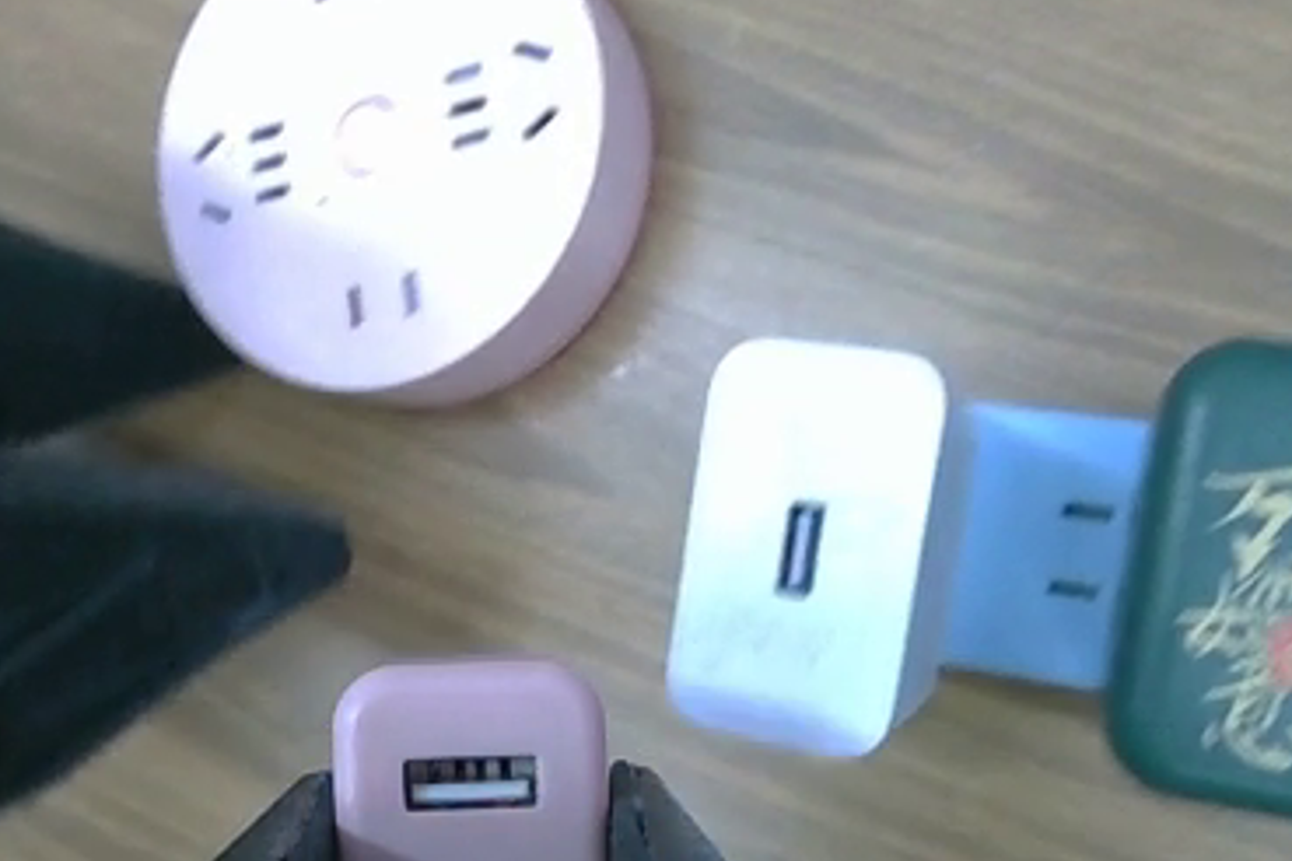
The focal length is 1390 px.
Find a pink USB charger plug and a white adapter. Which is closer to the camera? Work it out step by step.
Pink USB charger plug: at (467, 764), depth ~ 13.0 cm
White adapter: at (404, 124), depth ~ 26.9 cm
Comparison: 13.0 < 26.9
Answer: pink USB charger plug
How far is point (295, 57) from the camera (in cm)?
27.8
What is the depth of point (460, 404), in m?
0.297
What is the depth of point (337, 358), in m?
0.276
